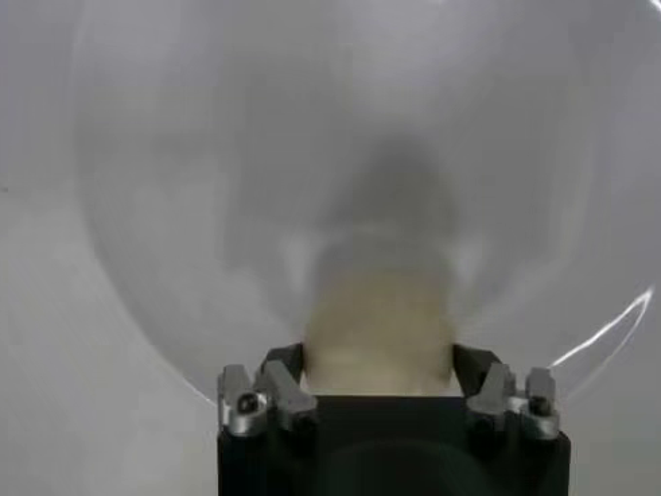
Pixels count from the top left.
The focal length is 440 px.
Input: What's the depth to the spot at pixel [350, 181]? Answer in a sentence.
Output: I'd estimate 0.24 metres.
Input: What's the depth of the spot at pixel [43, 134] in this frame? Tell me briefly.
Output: 0.24 metres from the camera.
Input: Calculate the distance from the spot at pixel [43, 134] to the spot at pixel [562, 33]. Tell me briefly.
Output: 0.28 metres
